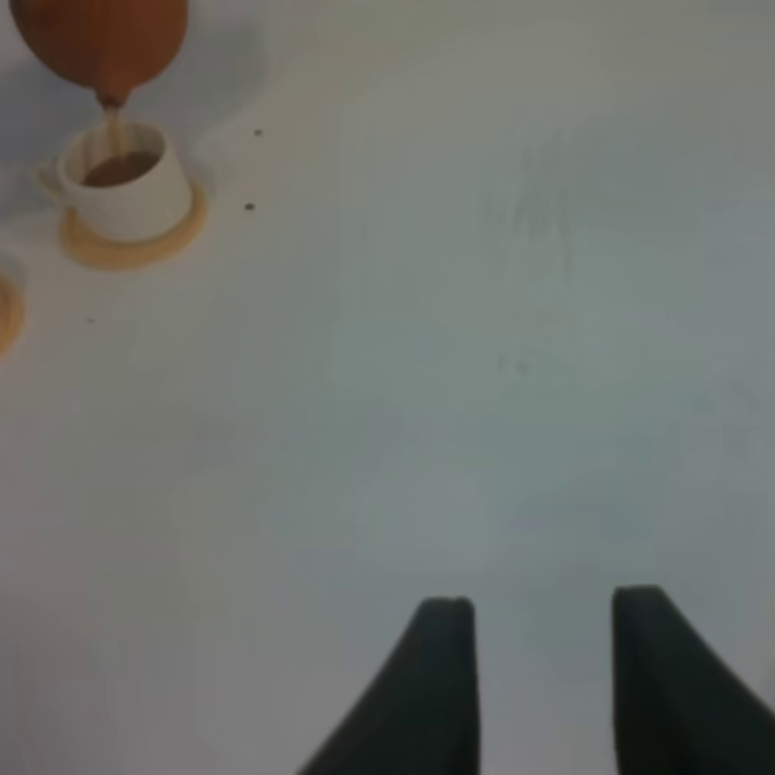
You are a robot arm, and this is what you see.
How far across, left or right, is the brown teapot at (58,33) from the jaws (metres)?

0.200 metres left

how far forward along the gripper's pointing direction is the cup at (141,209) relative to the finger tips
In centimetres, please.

38.2 centimetres

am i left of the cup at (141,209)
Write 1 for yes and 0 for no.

0

